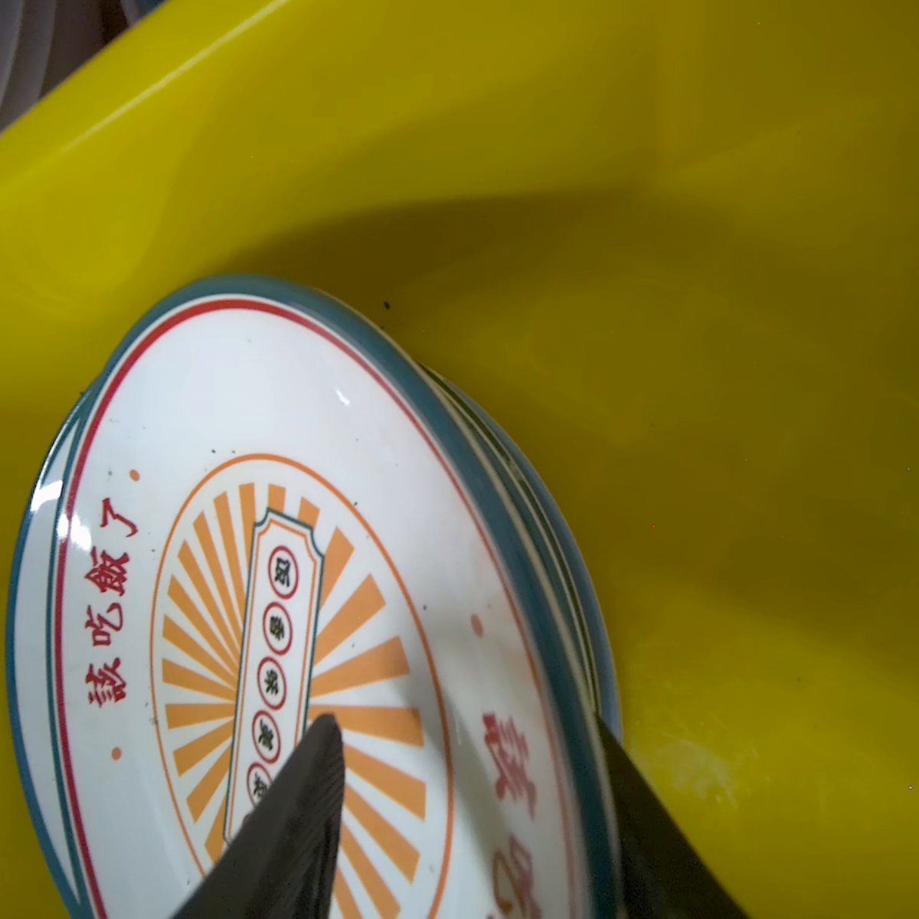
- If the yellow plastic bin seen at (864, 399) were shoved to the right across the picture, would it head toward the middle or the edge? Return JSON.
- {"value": "the edge"}
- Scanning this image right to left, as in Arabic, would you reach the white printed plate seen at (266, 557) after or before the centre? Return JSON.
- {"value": "after"}
